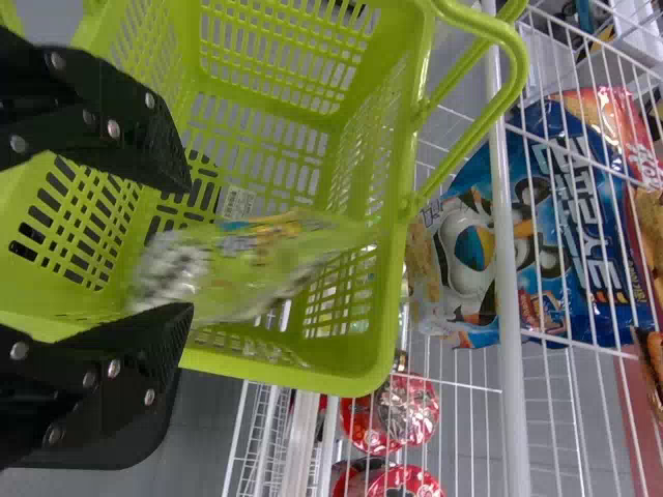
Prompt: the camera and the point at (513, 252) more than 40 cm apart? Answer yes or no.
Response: no

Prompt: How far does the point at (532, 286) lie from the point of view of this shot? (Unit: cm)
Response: 41.1 cm

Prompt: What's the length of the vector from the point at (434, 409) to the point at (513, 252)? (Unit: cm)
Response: 39.4 cm

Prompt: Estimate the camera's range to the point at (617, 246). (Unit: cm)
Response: 38.0 cm

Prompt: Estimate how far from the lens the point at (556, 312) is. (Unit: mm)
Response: 393 mm

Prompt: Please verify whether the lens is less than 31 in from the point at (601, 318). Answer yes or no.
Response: yes

